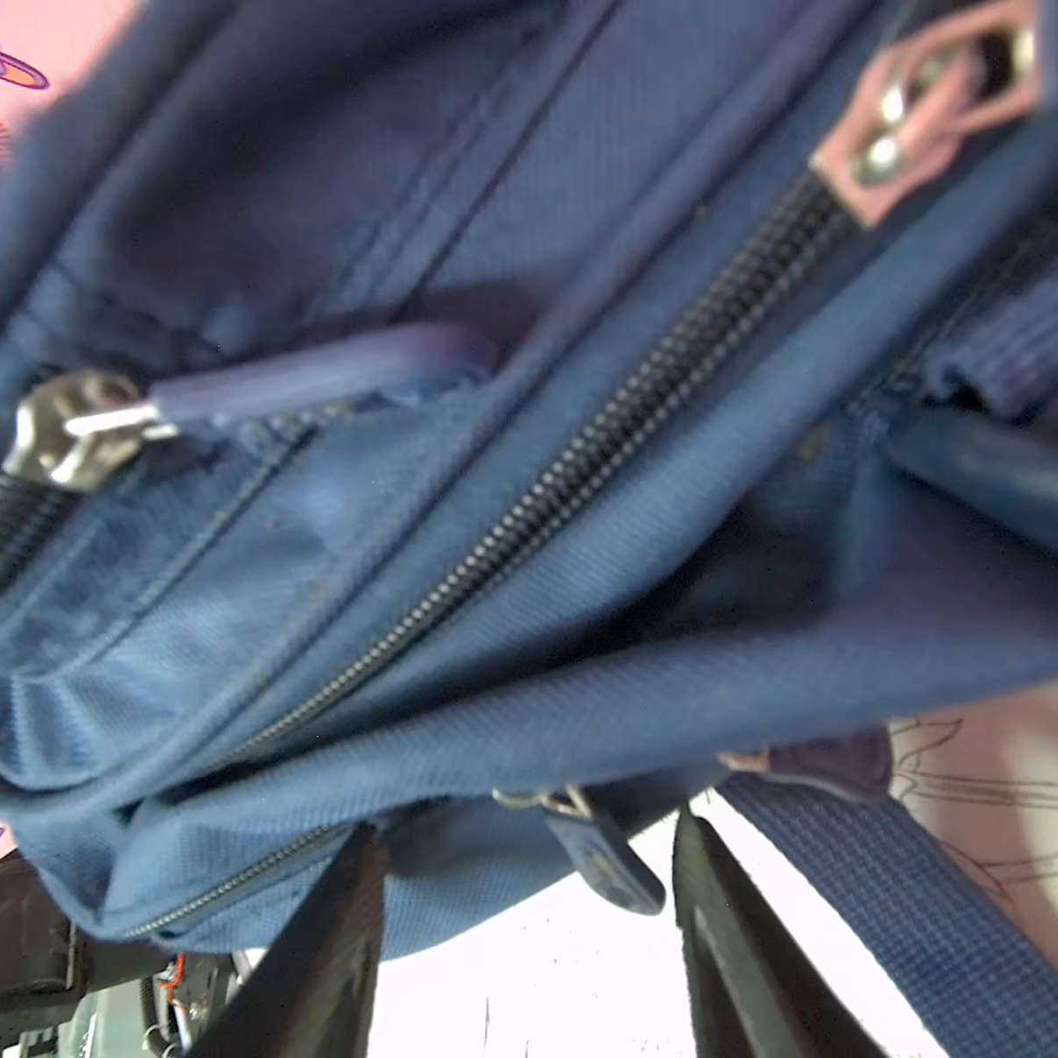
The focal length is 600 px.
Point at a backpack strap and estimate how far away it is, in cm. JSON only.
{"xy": [991, 997], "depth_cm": 10.1}
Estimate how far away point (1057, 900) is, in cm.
10.3
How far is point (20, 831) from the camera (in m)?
0.095
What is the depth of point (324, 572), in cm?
6.5
